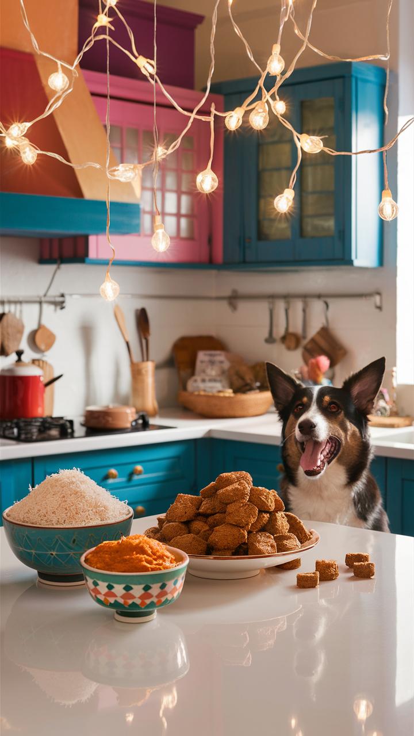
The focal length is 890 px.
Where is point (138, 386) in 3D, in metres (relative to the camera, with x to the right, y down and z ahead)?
(-0.31, 0.08, 4.03)

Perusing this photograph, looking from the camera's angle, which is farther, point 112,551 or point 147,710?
point 112,551

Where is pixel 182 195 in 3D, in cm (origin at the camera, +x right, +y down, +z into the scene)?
(-11, -79, 407)

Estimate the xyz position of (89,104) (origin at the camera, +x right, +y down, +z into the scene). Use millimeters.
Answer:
(-463, -1042, 3520)

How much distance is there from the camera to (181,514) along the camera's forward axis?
1.61 meters

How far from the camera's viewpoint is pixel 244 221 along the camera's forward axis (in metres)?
4.06

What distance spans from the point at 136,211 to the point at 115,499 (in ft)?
6.71

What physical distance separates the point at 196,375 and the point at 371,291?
930 millimetres

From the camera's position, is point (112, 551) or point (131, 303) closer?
point (112, 551)

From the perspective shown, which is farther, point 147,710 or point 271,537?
point 271,537

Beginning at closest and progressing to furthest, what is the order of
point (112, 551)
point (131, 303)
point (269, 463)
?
point (112, 551) < point (269, 463) < point (131, 303)

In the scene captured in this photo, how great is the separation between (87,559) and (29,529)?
0.17m

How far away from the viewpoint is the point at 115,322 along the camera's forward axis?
413 centimetres

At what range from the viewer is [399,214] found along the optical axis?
390cm

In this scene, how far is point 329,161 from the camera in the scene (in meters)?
3.73

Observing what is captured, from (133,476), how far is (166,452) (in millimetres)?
183

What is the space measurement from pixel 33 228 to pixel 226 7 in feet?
6.28

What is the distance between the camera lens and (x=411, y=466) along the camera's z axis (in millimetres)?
3047

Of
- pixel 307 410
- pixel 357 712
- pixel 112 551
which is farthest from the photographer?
pixel 307 410

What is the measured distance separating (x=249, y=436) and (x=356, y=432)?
1.27 m

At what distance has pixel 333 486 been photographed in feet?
7.48

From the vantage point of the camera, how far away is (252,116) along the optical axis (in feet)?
4.96

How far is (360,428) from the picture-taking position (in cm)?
226
